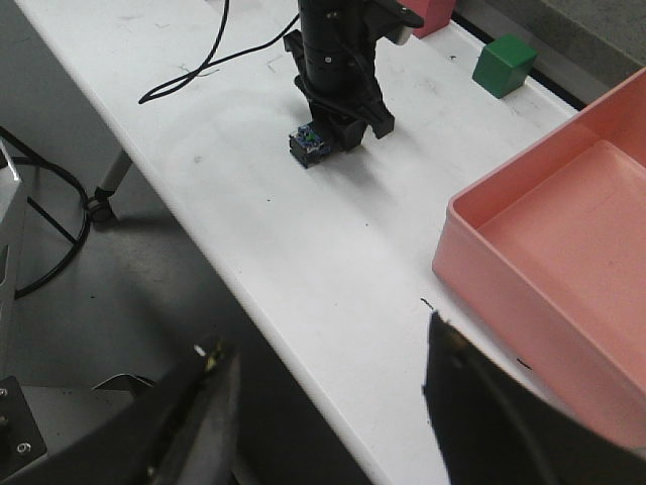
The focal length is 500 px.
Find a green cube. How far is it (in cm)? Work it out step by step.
Position in the image: (506, 61)
Endpoints: (482, 51), (524, 79)
Apparent size = sqrt((524 - 482)^2 + (79 - 51)^2) = 50 px
Real size ≈ 6.4 cm
Depth = focal length * real size / apparent size = 500 * 6.4 / 50 = 64.0 cm
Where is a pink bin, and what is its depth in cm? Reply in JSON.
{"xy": [541, 250], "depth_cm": 50.0}
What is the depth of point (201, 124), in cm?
56.9
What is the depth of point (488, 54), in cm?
60.2
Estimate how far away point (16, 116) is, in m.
1.499
